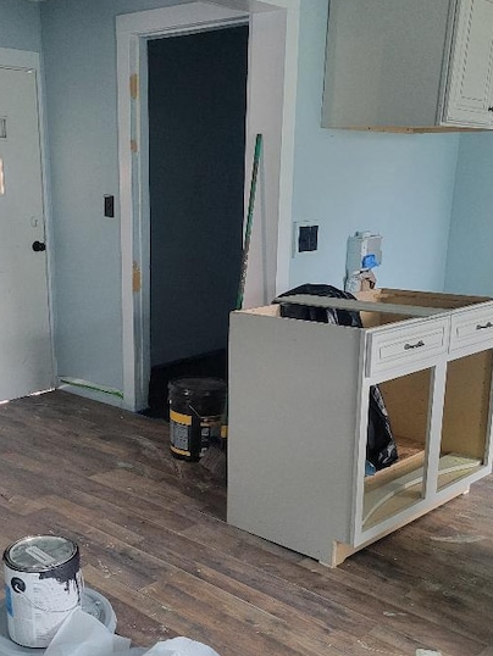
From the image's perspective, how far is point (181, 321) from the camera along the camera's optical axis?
5.64 m

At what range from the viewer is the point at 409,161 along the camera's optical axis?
4.48 metres

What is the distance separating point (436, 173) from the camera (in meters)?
4.79

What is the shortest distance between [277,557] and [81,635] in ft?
4.45

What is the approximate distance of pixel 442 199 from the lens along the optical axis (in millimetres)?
4923

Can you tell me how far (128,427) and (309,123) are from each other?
6.26 feet

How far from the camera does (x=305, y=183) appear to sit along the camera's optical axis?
146 inches

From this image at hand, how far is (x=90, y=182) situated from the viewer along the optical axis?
182 inches

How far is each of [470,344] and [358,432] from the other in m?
0.79

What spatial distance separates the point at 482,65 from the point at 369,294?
113 centimetres

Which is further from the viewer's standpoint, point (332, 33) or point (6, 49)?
point (6, 49)

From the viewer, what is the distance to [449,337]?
3.02m

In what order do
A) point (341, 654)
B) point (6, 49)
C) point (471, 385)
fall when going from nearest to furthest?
1. point (341, 654)
2. point (471, 385)
3. point (6, 49)

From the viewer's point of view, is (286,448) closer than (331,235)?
Yes

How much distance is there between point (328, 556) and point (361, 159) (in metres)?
2.16

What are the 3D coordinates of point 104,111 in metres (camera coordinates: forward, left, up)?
(4.47, 0.83, 1.25)

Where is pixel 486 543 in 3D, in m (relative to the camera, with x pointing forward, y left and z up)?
(3.01, -0.95, -0.86)

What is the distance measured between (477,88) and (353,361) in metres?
1.68

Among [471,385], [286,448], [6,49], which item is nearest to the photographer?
[286,448]

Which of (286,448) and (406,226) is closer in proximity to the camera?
(286,448)

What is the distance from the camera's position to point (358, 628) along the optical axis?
2.39 m

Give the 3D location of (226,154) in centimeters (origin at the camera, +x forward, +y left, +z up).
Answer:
(584, 16, 130)

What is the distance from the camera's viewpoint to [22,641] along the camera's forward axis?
1603mm
